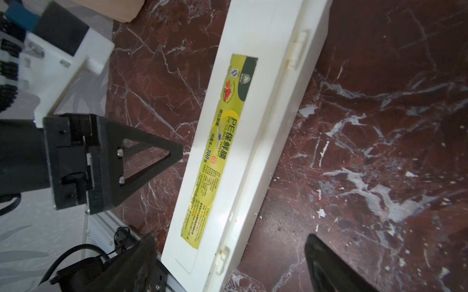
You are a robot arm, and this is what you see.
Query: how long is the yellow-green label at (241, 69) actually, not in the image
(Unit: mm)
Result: 210 mm
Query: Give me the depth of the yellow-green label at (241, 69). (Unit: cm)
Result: 16.4 cm
